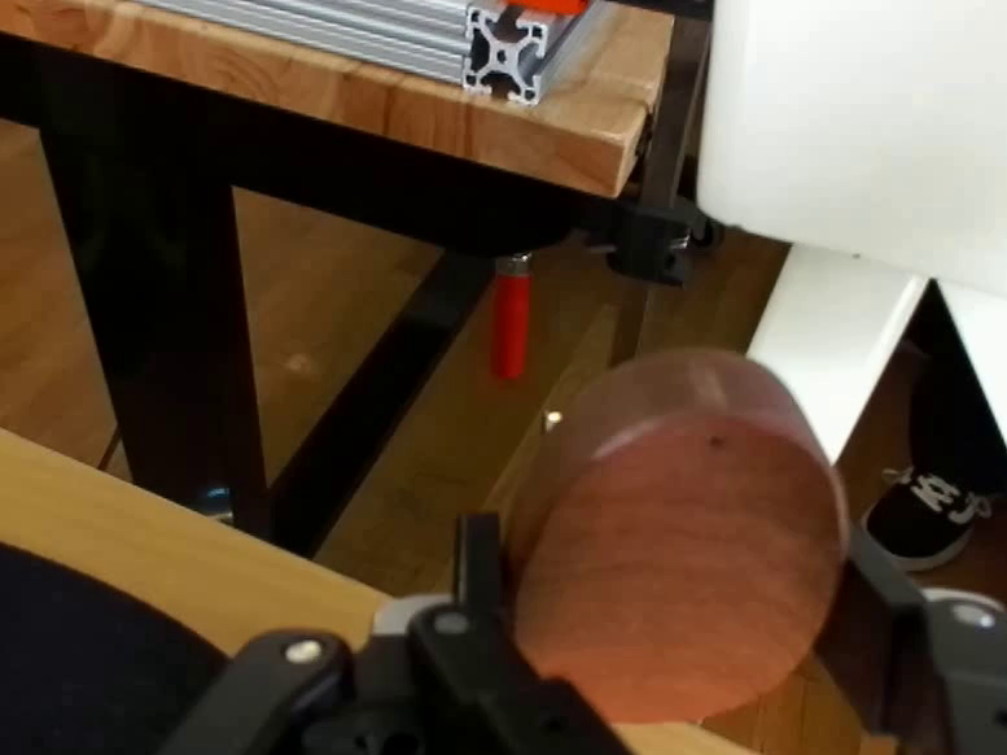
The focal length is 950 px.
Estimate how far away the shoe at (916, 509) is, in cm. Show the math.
Real size ≈ 12.6 cm
Endpoints: (890, 486), (960, 548)
Size in the image = sqrt((960 - 890)^2 + (548 - 486)^2) = 94 px
Depth = focal length * real size / size in the image = 950 * 12.6 / 94 = 127.3 cm
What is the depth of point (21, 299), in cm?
146.9
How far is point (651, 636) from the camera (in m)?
0.16
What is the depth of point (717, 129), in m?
0.21
